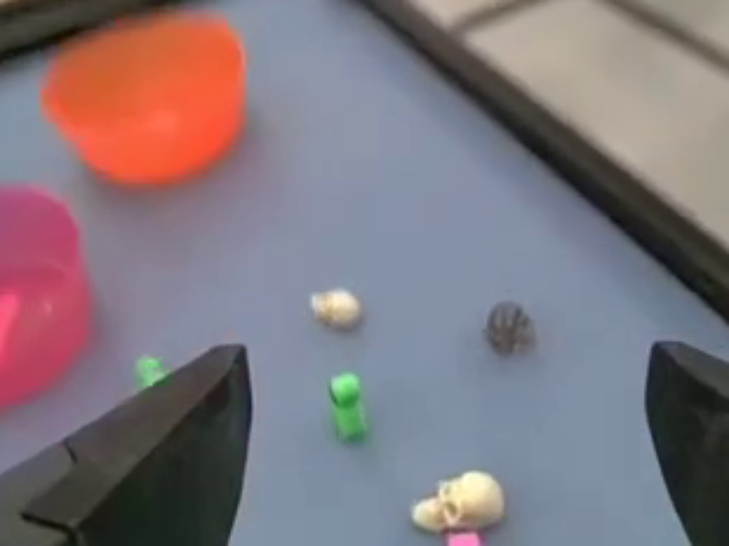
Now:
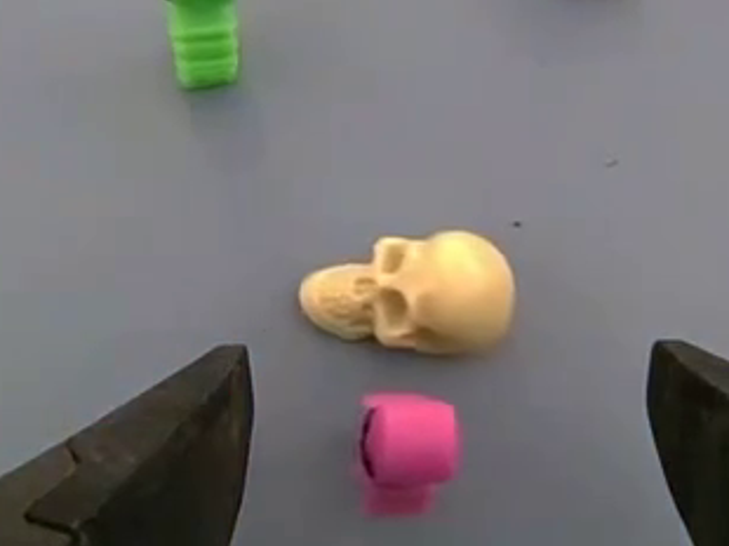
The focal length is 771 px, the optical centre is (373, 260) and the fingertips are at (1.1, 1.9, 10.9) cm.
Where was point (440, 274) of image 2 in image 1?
[467, 490]
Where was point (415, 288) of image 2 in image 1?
[457, 498]
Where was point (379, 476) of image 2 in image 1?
out of view
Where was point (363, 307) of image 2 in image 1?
[438, 513]
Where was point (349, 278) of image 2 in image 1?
[430, 504]
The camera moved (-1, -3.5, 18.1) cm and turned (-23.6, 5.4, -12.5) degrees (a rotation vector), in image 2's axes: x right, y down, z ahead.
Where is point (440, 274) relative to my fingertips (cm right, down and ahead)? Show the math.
Match in image 1: (467, 490)
Lens distortion: small
Without the rotation = (467, 490) rotated by (23.6, -5.4, 12.5) degrees = (376, 174)
Shift in y = 174 - 274 = -100 px
Pixels from centre = 174 - 260 = -86 px
Depth = (focal length · move down - pixels from centre · move ahead) / shift = (771 · (-3.5) - (-86) · 18.1) / (-100) = (-2698.5 - (-1556.6)) / (-100) = -1141.9 / (-100) = 11.4 cm
Right of the camera = (x - centre x) · depth / focal length = (440 - 373) · 11.4 / 771 = 1.0 cm
Down from the camera = (y - centre y) · depth / focal length = (274 - 260) · 11.4 / 771 = 0.2 cm
From the fingertips = (right, down, depth) - fingertips = (1.0, 0.2, 11.4) - (1.1, 1.9, 10.9) = (-0.1, -1.7, 0.5) cm
Between the fingers? maybe
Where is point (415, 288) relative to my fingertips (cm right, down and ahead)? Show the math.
Match in image 1: (457, 498)
Lens distortion: small
Without the rotation = (457, 498) rotated by (23.6, -5.4, 12.5) degrees = (365, 179)
Shift in y = 179 - 288 = -109 px
Pixels from centre = 179 - 260 = -81 px
Depth = (focal length · move down - pixels from centre · move ahead) / shift = (771 · (-3.5) - (-81) · 18.1) / (-109) = (-2698.5 - (-1466.1)) / (-109) = -1232.4 / (-109) = 11.3 cm
Right of the camera = (x - centre x) · depth / focal length = (415 - 373) · 11.3 / 771 = 0.6 cm
Down from the camera = (y - centre y) · depth / focal length = (288 - 260) · 11.3 / 771 = 0.4 cm
From the fingertips = (right, down, depth) - fingertips = (0.6, 0.4, 11.3) - (1.1, 1.9, 10.9) = (-0.5, -1.5, 0.4) cm
Between the fingers? maybe
